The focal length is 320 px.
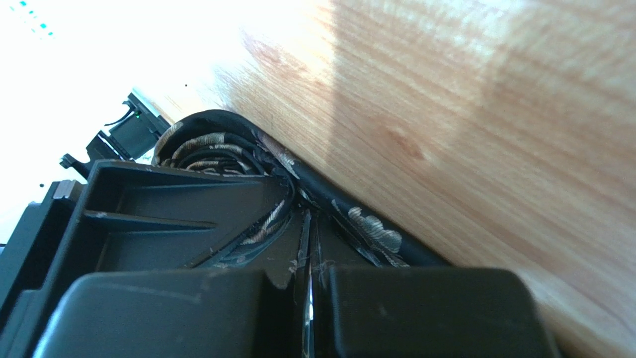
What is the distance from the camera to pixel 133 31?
204 millimetres

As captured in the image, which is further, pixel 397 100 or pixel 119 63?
pixel 119 63

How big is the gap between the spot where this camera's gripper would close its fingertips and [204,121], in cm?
7.0

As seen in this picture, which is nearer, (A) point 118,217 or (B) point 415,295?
(B) point 415,295

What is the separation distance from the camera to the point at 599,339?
0.065m

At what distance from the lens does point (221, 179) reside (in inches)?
5.56

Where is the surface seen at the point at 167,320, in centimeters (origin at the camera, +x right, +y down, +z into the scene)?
(-1.4, 1.4, 3.1)

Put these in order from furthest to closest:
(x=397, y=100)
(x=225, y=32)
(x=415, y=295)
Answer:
(x=225, y=32) → (x=397, y=100) → (x=415, y=295)

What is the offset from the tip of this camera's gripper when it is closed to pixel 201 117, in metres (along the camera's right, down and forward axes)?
(-0.054, -0.047, 0.007)

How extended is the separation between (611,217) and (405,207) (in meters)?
0.048

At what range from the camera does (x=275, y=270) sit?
79 millimetres

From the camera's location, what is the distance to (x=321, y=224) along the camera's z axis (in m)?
0.118

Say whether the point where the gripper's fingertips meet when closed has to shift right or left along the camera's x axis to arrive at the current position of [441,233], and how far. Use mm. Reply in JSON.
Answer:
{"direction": "right", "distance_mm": 34}

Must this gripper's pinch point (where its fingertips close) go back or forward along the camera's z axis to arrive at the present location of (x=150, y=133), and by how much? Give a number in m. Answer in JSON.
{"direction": "forward", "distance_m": 0.368}

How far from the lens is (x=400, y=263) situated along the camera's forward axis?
99mm

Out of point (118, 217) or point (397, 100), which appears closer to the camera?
point (397, 100)

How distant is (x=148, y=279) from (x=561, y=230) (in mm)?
62

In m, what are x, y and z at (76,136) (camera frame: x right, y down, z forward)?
(-0.371, -0.064, 0.495)

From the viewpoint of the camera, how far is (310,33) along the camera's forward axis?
67 millimetres

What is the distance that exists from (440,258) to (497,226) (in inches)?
1.19

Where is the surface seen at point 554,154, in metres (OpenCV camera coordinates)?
(0.034, -0.003, 0.045)

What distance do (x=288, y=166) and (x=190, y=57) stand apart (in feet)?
0.229

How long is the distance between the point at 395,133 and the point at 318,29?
2.7 cm

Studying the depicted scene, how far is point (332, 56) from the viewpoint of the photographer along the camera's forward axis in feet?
0.221

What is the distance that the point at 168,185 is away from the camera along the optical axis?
0.143 meters

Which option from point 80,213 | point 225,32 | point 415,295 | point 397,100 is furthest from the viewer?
point 80,213

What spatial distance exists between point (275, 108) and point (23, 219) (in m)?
0.108
